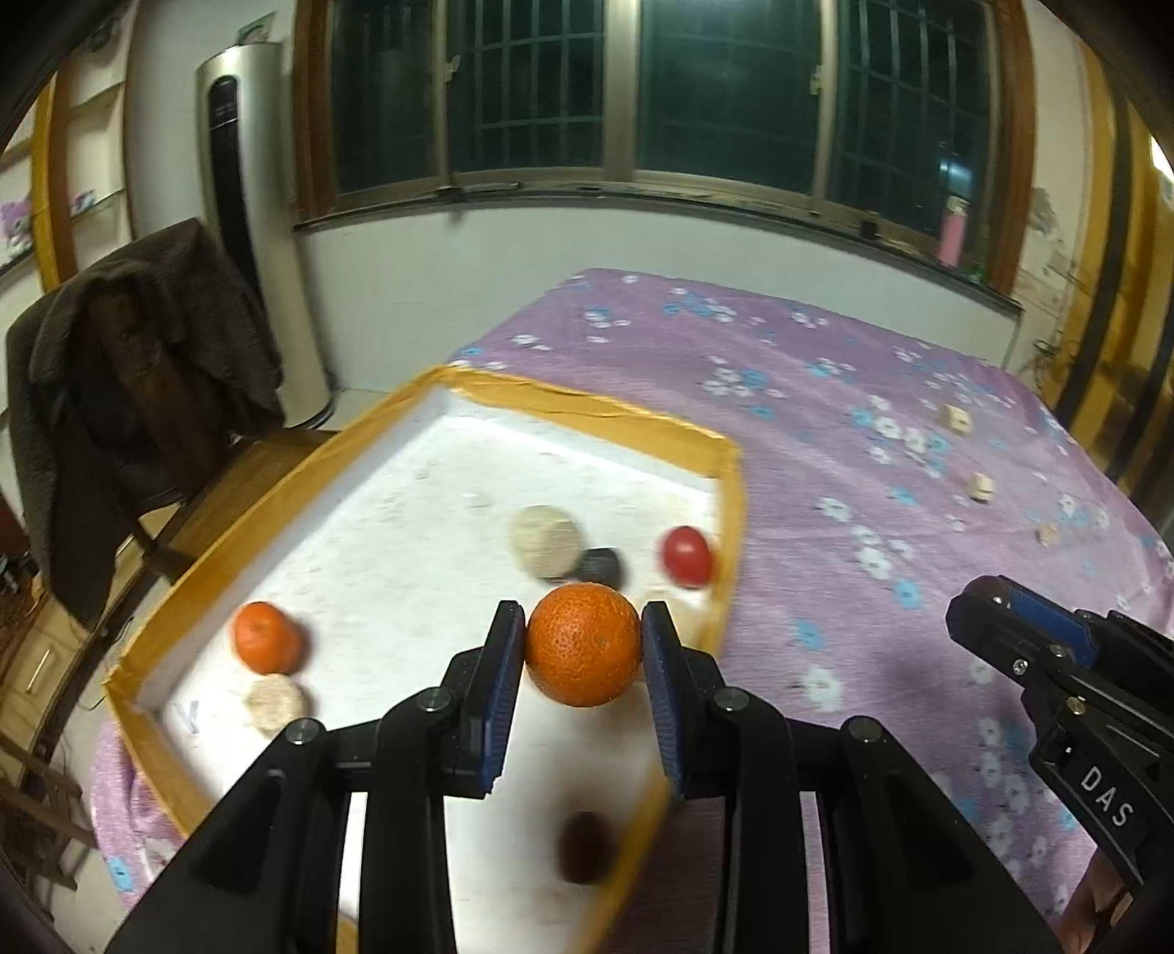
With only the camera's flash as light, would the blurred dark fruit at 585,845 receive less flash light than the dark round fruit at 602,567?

no

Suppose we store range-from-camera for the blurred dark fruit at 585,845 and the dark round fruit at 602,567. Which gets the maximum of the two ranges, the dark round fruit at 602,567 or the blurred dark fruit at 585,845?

the dark round fruit

